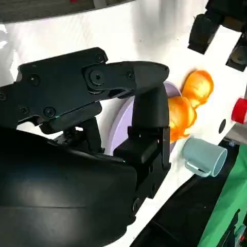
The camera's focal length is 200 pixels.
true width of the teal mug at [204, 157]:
11.4 centimeters
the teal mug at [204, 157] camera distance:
49.1 centimeters
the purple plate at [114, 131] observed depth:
28.0 centimeters
